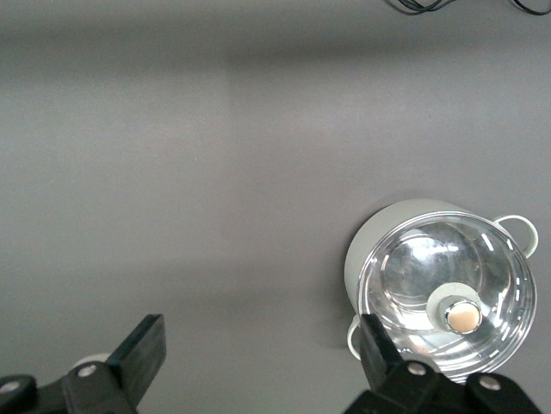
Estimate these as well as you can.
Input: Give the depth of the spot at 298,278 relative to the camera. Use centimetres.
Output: 60.5 cm
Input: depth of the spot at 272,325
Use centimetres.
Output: 62.1 cm
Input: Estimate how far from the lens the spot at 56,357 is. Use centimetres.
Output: 65.3 cm
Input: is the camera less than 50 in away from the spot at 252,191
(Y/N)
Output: Y
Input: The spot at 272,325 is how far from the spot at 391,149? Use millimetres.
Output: 381 mm
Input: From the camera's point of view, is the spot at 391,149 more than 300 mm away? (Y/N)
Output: Y
